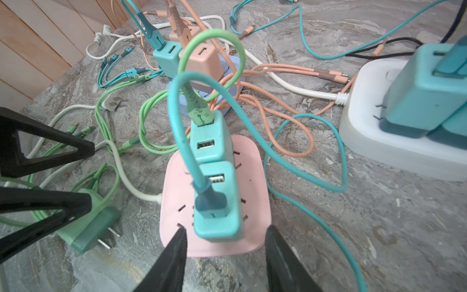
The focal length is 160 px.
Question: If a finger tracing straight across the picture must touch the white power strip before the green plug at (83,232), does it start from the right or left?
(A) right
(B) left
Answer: A

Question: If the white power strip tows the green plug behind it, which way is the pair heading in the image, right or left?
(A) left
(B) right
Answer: B

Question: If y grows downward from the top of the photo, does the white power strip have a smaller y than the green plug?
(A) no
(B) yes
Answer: B

